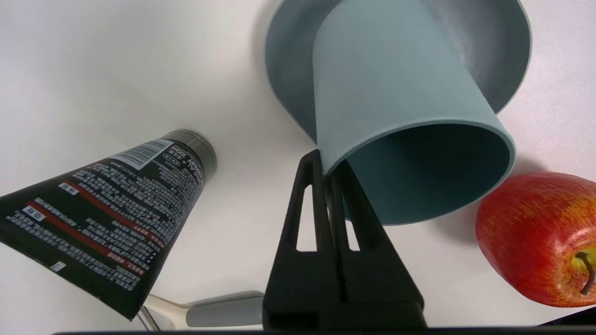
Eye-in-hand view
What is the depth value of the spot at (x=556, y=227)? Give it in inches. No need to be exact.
6 inches.

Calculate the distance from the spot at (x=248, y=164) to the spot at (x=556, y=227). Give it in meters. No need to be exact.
0.20 meters.

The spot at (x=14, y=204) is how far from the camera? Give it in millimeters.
128 millimeters.

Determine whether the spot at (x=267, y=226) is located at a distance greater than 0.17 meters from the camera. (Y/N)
Y.

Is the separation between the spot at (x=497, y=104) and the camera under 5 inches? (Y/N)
N.

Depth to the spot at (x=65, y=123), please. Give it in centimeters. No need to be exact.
24 centimeters.

